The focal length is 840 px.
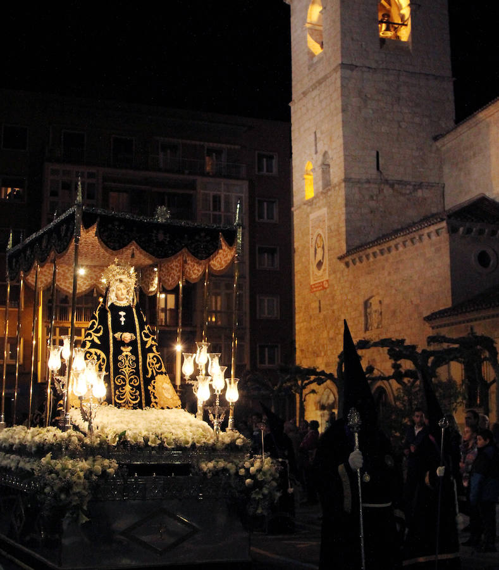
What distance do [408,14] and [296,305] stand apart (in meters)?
11.6

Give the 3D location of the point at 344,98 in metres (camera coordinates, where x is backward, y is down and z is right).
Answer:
(-29.94, -6.63, 3.38)

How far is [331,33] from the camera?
30.8 m

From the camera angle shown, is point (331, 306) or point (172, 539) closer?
point (172, 539)

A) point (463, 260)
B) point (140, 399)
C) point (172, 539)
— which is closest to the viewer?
point (172, 539)

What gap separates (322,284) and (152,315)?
7719 mm

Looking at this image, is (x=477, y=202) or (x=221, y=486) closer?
(x=221, y=486)

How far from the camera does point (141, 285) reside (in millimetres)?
12406

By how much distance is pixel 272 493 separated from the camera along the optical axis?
816cm

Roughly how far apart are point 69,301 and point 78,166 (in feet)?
18.3

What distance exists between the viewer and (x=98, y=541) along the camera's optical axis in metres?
7.52

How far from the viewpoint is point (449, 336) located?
2277 centimetres

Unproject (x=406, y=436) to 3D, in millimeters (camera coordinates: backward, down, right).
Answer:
(-12258, 2200, 2297)

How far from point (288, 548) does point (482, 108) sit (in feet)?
68.2

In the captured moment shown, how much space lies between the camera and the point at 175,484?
795cm

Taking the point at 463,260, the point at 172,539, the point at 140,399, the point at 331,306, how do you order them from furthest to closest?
the point at 331,306
the point at 463,260
the point at 140,399
the point at 172,539

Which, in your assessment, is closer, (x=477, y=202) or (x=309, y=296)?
(x=477, y=202)

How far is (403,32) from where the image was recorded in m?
31.5

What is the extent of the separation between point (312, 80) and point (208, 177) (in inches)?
263

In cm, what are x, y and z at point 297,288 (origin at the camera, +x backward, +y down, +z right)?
(-3228, 13, 185)

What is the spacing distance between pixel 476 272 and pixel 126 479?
18.0 meters

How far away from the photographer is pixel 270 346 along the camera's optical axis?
1432 inches

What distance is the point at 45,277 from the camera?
41.7ft
